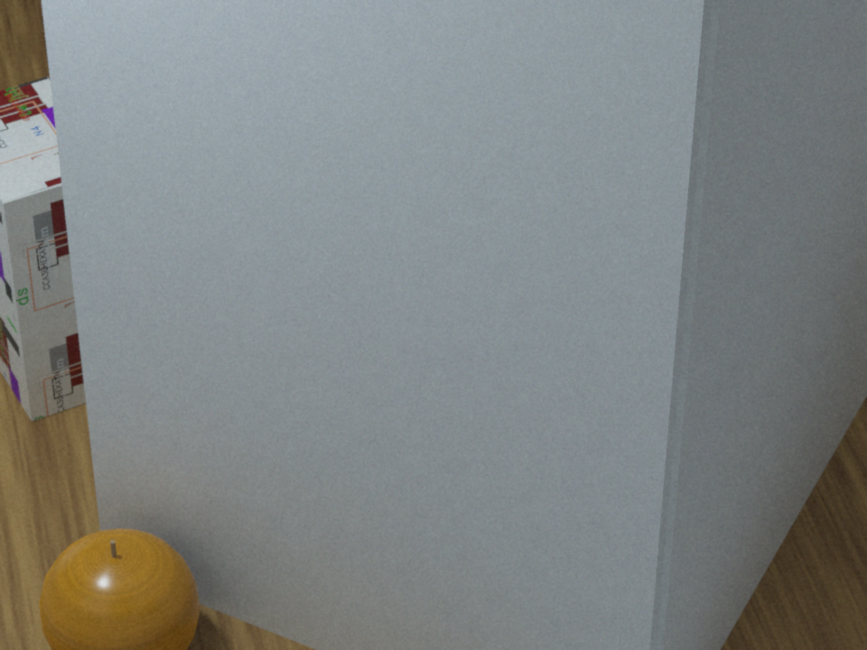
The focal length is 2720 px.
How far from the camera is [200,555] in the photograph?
4.540 feet

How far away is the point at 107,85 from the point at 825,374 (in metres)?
0.427

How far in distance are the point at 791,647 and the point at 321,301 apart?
13.16 inches

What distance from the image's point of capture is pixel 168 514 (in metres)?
1.375

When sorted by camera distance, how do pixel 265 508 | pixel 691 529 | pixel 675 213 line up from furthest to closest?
1. pixel 265 508
2. pixel 691 529
3. pixel 675 213

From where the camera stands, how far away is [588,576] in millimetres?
1253

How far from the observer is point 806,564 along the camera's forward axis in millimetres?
1432

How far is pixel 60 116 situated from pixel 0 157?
0.699 feet

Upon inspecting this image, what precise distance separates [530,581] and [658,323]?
19.1 centimetres

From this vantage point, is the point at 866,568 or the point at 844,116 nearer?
the point at 844,116

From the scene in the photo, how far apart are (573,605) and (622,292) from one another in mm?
199

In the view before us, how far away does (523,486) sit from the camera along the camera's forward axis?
4.057ft

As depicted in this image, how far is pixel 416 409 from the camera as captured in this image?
1.239 metres

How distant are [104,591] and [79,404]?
0.220 metres

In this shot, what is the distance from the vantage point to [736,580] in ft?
4.499

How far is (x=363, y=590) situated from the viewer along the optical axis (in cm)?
133.8

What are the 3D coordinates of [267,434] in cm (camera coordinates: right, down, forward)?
(-7.9, 5.3, 130.0)

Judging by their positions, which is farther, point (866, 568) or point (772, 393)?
point (866, 568)

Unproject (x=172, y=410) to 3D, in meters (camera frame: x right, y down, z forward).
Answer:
(-0.127, 0.042, 1.323)

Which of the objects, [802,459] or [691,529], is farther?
[802,459]

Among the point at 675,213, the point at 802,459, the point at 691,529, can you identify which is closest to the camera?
the point at 675,213

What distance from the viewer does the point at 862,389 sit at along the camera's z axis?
1515 millimetres

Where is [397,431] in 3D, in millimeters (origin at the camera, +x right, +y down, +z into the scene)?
(-16, 49, 1255)
